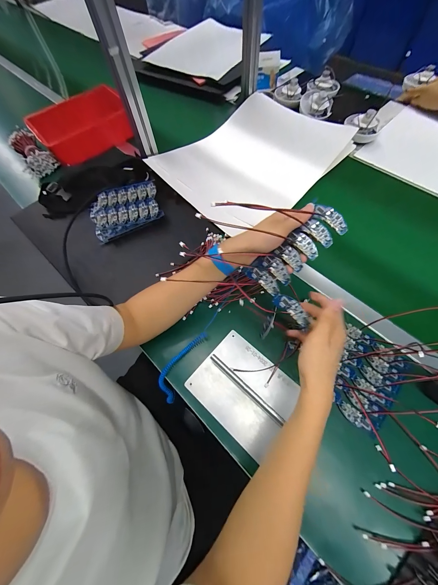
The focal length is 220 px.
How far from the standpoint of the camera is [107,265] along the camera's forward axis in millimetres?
577

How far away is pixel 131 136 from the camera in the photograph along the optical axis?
30.01 inches

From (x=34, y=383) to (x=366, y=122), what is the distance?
0.959m

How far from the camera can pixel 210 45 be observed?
1.044 m

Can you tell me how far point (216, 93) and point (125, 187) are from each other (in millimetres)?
607

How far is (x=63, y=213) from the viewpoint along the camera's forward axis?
636mm

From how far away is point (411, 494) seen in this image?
13.09 inches

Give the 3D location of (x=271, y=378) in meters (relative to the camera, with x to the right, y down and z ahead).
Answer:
(0.095, 0.157, 0.412)

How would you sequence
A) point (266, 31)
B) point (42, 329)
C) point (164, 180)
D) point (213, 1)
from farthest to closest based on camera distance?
point (213, 1) → point (266, 31) → point (164, 180) → point (42, 329)

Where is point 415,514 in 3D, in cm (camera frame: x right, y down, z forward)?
(28.4, 32.1, 32.5)

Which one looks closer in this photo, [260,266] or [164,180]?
[260,266]

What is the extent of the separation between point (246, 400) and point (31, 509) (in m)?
0.300

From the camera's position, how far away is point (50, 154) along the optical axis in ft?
2.322

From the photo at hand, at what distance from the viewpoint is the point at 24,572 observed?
150 millimetres

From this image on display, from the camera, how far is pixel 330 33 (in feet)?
3.565

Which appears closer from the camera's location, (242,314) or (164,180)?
(242,314)

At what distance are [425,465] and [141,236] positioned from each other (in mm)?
705

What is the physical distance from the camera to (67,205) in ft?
2.072

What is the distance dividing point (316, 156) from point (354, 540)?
0.829m

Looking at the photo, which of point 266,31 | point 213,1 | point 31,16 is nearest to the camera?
point 266,31

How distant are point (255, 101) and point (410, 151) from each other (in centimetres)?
51.2

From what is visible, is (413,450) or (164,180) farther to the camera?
(164,180)

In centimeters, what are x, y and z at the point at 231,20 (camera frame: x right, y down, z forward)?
(6.3, -134.7, 111.7)
